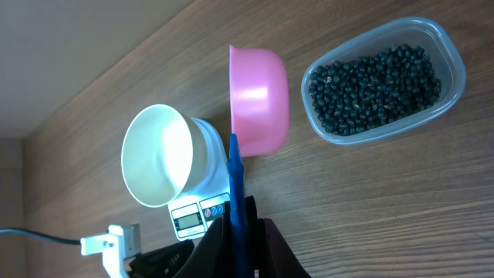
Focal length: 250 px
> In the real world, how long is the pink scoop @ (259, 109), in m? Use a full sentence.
Taking its longest dimension, the pink scoop @ (259, 109) measures about 0.063 meters.
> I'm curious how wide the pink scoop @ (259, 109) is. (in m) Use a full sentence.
The true width of the pink scoop @ (259, 109) is 0.033 meters.
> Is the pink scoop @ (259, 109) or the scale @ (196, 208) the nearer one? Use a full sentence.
Looking at the pink scoop @ (259, 109) and the scale @ (196, 208), what sits nearer the lens is the pink scoop.
